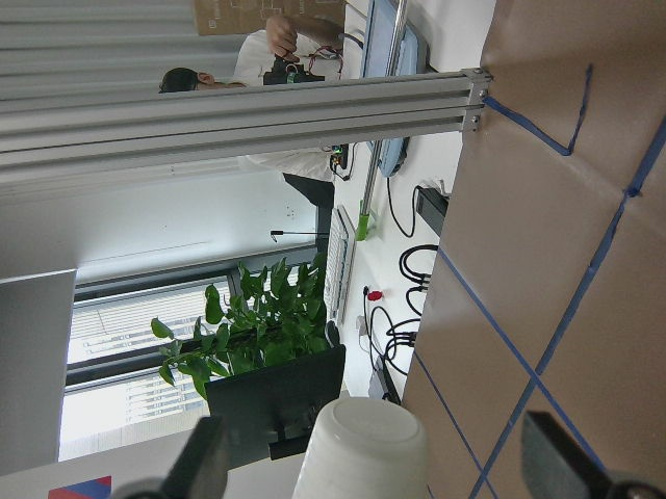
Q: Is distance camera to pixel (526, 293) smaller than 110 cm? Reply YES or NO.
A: YES.
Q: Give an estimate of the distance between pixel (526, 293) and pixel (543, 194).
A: 11.8 cm.
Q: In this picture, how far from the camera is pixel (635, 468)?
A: 43.4 cm.
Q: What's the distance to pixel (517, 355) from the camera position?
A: 57.7 cm.
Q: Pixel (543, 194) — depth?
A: 48.8 cm.
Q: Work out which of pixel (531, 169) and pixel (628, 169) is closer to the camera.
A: Pixel (628, 169).
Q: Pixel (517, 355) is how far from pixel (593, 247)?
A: 19.0 cm.
